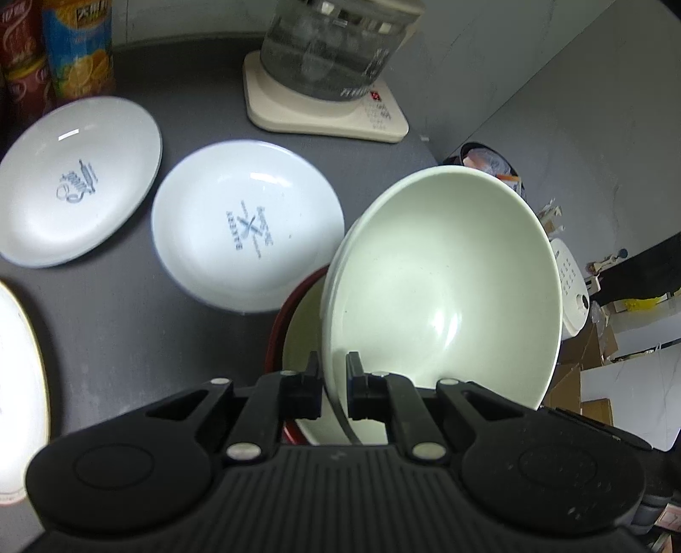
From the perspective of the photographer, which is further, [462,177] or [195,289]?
[195,289]

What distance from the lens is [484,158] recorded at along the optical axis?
2.374 feet

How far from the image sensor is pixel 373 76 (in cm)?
30.1

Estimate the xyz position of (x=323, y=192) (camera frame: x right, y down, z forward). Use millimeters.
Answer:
(-14, -89, 298)

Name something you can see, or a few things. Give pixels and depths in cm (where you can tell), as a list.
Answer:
- gold-rimmed plate [17, 383]
- red-rimmed bowl [277, 323]: 19.1 cm
- pale green bowl [443, 294]: 19.2 cm

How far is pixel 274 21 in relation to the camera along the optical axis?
0.248 meters

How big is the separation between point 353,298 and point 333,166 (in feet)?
0.783

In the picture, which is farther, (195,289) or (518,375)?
(195,289)

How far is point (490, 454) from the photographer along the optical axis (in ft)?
0.182

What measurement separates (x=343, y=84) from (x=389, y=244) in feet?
0.764

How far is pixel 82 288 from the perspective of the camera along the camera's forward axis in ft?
0.681

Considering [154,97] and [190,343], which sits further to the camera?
[154,97]

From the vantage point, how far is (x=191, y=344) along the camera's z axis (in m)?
0.235

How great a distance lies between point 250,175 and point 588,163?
2.790 ft

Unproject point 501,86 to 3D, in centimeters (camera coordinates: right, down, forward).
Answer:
(45.2, -54.7, 66.6)

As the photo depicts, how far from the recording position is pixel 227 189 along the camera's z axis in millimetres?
280

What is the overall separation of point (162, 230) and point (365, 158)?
26.2cm

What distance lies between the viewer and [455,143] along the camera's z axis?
3.087 feet
